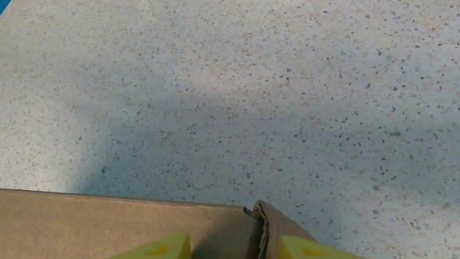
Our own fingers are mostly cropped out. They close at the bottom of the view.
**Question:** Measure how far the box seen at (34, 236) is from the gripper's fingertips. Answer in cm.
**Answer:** 8.1 centimetres away.

